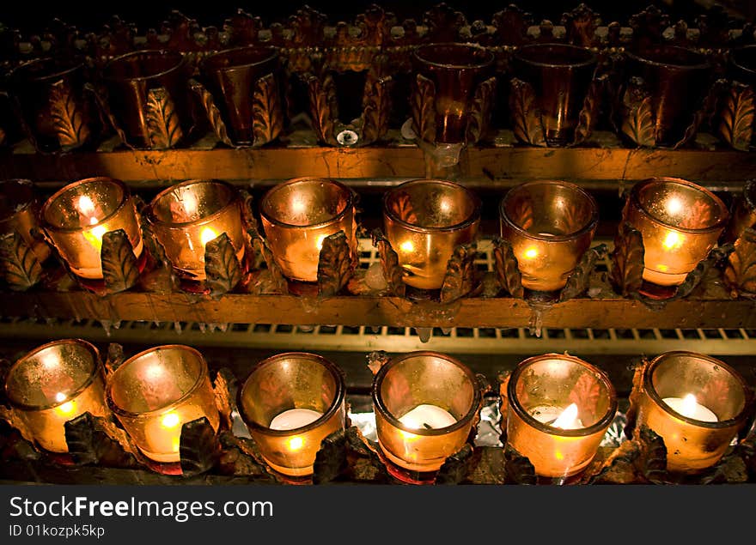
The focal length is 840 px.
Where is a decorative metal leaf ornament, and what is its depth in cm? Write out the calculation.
Position in the image: (627, 261)
Opposite edges: (625, 296), (629, 224)
Span in the image = √((629 − 625)² + (296 − 224)²) = 72 px
Actual span ≈ 3.8 cm
Distance = focal length × actual span / span in the image = 840 × 3.8 / 72 = 44.3 cm
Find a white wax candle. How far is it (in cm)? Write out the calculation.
Position in the image: (427, 417)
Opposite edges: (399, 419), (455, 418)
Span in the image = √((455 − 399)² + (419 − 418)²) = 56 px
Actual span ≈ 3.2 cm
Distance = focal length × actual span / span in the image = 840 × 3.2 / 56 = 48.0 cm
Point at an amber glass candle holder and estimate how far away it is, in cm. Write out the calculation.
Position in the image: (423, 409)
Opposite edges: (410, 473), (437, 353)
Span in the image = √((437 − 410)² + (473 − 353)²) = 123 px
Actual span ≈ 6.7 cm
Distance = focal length × actual span / span in the image = 840 × 6.7 / 123 = 45.8 cm
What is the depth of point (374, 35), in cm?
54.0
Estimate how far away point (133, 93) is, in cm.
46.9
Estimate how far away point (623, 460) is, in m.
0.432
